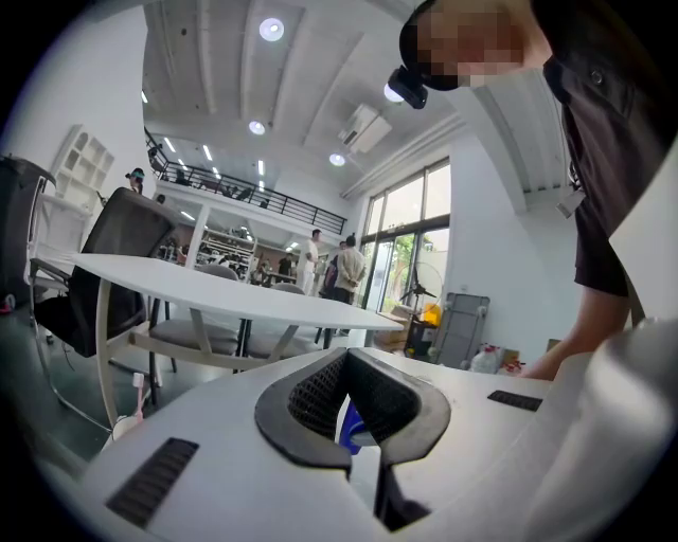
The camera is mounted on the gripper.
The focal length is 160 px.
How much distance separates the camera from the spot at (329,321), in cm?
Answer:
Its depth is about 45.9 centimeters.
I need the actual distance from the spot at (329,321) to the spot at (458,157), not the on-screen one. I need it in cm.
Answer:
Estimated: 414.7 centimeters.
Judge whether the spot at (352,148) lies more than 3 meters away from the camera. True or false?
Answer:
true
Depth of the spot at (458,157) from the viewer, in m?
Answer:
It's roughly 2.537 meters from the lens.
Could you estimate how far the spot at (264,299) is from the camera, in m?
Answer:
0.551 meters, roughly.
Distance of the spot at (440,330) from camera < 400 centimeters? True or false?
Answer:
true
